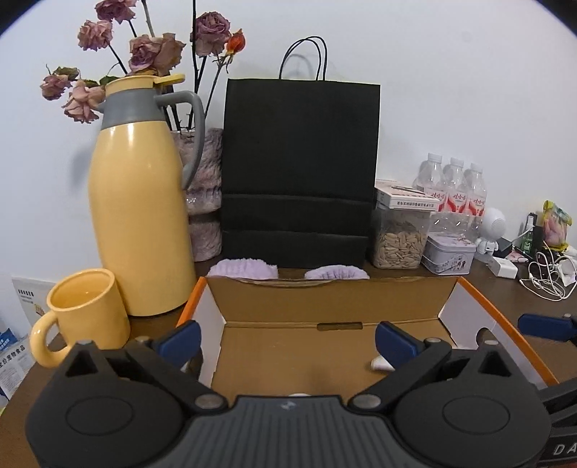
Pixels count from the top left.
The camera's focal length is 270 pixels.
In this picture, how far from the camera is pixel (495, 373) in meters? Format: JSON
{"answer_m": 0.069}
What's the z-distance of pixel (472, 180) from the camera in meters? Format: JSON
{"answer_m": 0.487}
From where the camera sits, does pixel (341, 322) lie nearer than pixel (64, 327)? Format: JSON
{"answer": false}
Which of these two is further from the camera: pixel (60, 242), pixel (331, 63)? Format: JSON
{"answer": "pixel (60, 242)"}
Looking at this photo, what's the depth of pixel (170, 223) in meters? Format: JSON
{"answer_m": 0.309}
